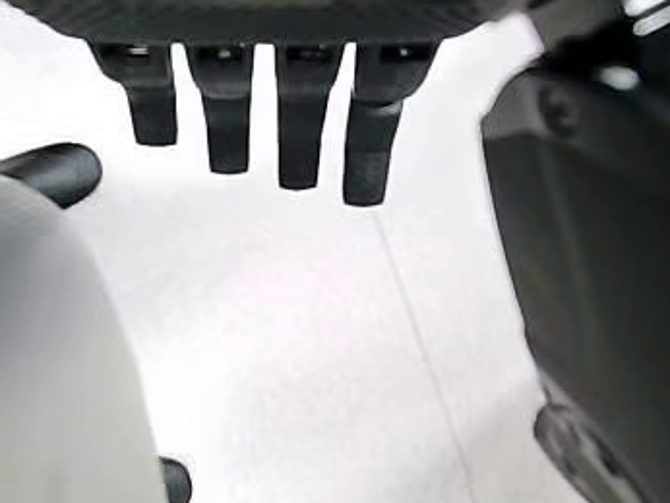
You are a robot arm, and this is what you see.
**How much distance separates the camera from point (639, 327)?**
13.0 cm

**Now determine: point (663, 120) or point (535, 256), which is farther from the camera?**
point (535, 256)

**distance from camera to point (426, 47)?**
10.9 cm

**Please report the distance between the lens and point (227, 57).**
11.4 cm

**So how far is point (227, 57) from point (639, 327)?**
9.9 cm

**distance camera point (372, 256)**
65.8 cm

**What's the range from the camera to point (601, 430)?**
15.3 cm

